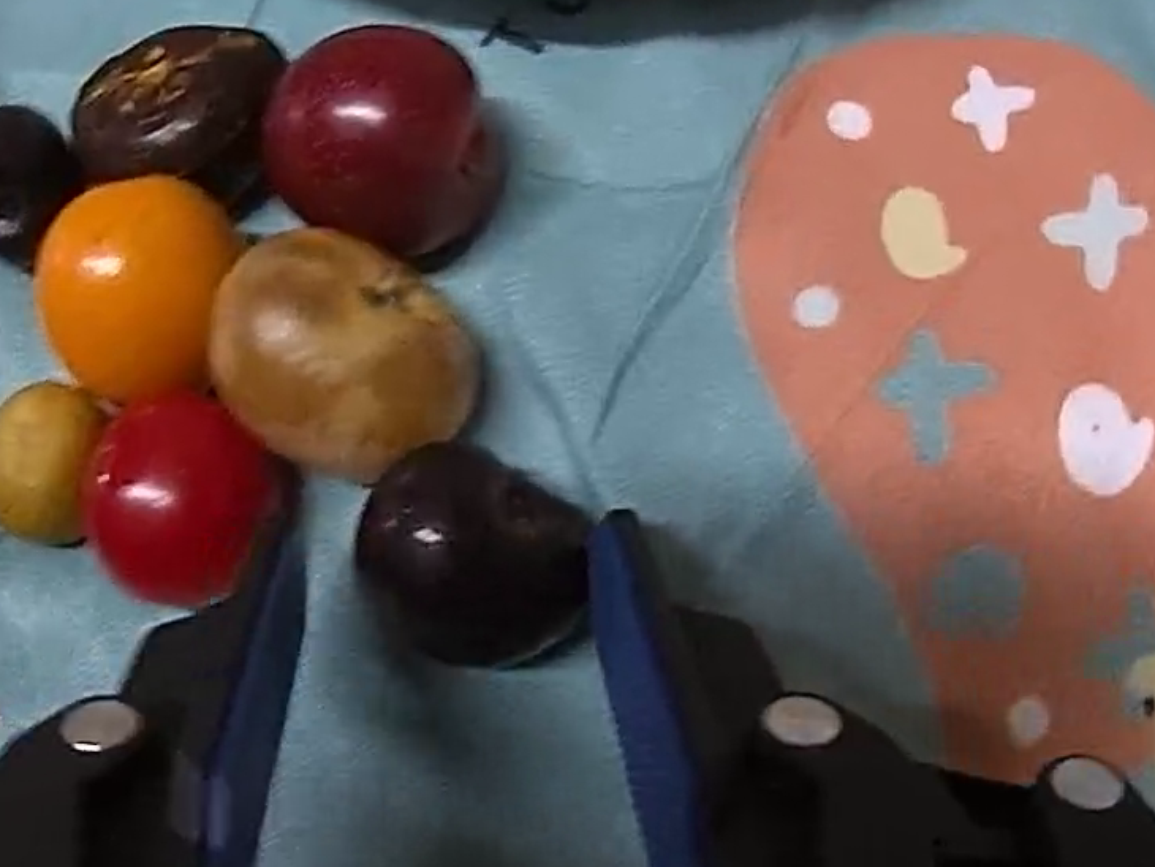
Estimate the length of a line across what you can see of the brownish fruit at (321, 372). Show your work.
True size ≈ 3.3 cm
Edges: (258, 436), (419, 275)
Size in pixels = sqrt((419 - 258)^2 + (436 - 275)^2) = 228 px
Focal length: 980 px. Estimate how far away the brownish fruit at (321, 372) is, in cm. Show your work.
Distance = focal length * true size / size in pixels = 980 * 3.3 / 228 = 14.2 cm
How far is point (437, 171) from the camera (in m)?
0.151
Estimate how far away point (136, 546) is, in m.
0.134
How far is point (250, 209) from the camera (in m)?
0.181
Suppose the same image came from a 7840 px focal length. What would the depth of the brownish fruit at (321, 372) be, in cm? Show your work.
Distance = focal length * true size / size in pixels = 7840 * 3.3 / 228 = 113.5 cm
